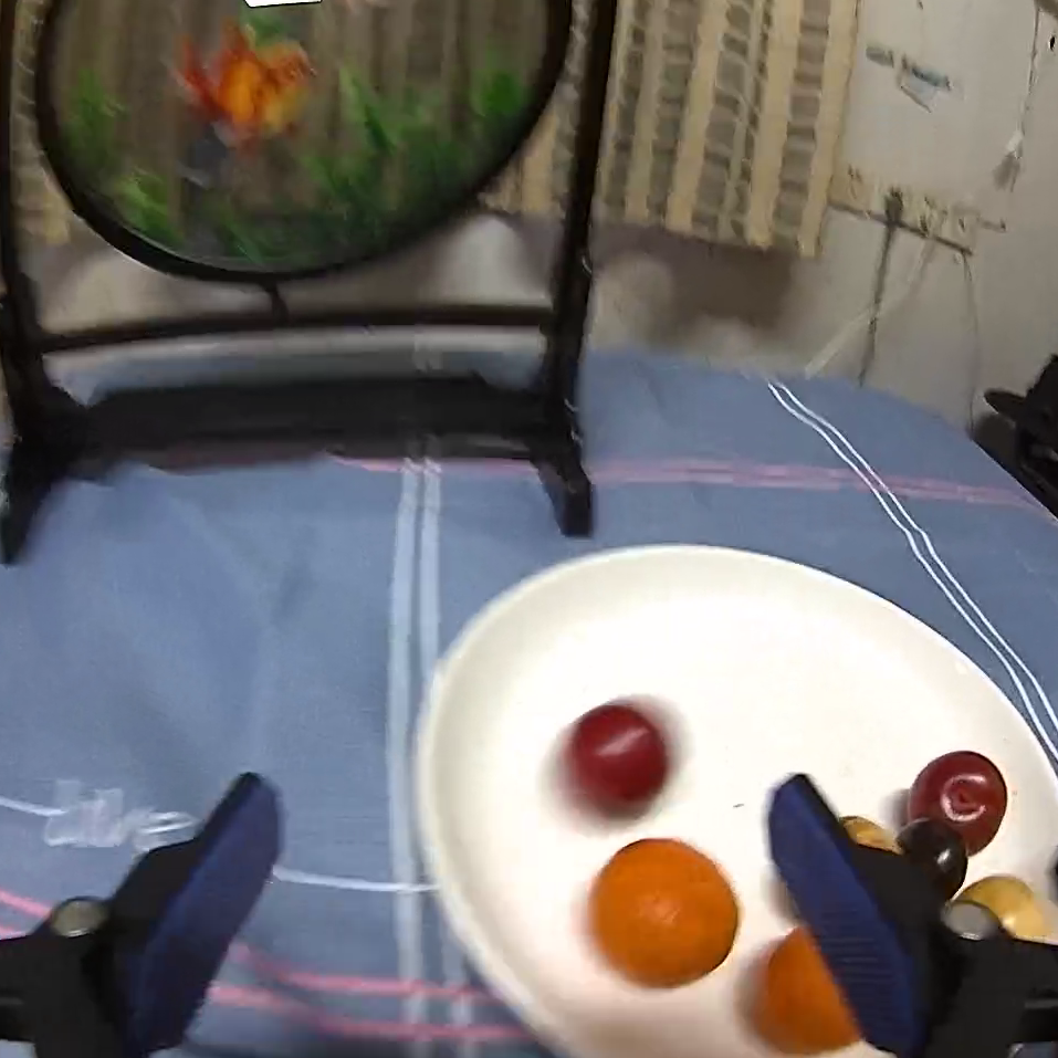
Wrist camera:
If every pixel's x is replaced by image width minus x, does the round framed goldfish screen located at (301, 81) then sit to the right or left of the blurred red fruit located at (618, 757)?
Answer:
right
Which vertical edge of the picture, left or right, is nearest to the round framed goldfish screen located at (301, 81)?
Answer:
left
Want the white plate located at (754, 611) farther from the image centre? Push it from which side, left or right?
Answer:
left
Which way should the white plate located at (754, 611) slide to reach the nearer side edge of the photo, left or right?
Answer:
right
